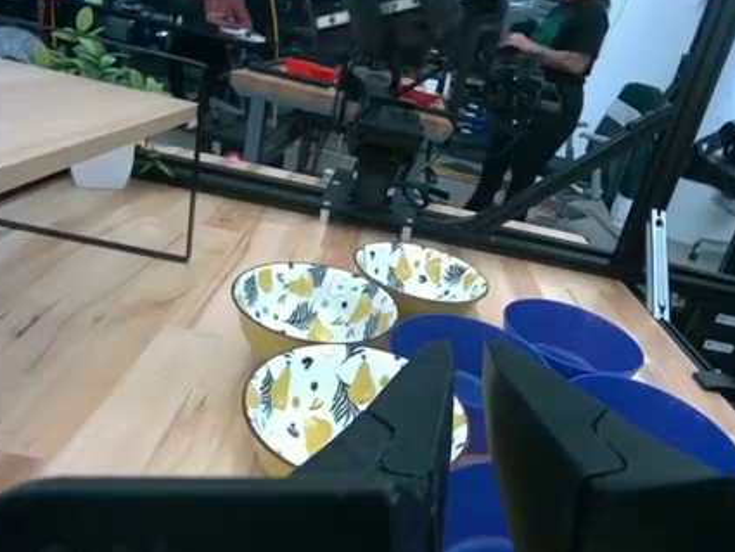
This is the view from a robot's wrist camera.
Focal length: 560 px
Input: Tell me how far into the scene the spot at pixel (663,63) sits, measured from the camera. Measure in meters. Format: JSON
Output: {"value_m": 3.410}
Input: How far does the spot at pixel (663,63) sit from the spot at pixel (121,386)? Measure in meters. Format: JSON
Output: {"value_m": 3.940}
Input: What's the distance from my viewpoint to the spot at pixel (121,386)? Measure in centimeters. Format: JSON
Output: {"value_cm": 38.2}
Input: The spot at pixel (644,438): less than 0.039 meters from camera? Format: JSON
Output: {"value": false}
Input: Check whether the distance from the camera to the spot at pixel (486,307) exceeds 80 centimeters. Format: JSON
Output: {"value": false}
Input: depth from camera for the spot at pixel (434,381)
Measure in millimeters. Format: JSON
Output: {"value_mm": 84}
